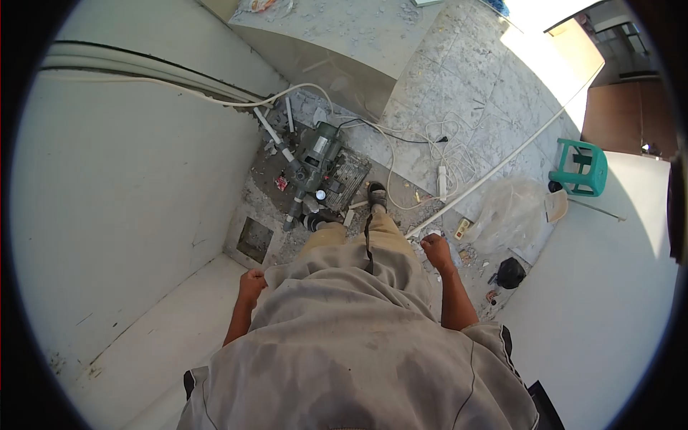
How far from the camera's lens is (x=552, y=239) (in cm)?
123.6

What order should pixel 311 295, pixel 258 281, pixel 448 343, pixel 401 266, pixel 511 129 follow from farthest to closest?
pixel 511 129, pixel 258 281, pixel 401 266, pixel 311 295, pixel 448 343

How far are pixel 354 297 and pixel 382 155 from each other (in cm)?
106.1

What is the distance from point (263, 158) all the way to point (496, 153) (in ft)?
5.009

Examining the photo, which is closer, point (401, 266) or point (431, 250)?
point (401, 266)

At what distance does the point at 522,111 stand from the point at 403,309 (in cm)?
163.7

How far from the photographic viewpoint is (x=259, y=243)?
64.59 inches

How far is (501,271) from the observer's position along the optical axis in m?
1.279

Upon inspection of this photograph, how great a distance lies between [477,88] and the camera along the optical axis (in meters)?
1.102

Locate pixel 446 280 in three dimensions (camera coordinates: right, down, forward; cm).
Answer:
(25.4, 18.8, 50.4)

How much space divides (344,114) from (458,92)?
2.441 ft

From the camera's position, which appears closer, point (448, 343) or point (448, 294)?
point (448, 343)

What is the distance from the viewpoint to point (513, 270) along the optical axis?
1.220 meters

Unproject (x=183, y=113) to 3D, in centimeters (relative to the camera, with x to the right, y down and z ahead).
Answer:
(-65.5, -37.4, 63.6)

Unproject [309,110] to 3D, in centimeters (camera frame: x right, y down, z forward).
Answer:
(-22.7, -58.6, 122.6)

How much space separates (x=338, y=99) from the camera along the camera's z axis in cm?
118.3

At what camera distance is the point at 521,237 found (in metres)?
1.140

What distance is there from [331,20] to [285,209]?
44.59 inches

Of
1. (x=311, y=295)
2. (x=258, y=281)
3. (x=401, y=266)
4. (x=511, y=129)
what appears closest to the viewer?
(x=311, y=295)

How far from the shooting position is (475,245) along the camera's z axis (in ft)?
4.124

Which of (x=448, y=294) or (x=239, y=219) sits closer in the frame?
(x=448, y=294)

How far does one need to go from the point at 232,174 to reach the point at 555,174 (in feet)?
7.473

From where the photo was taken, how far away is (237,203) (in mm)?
1386
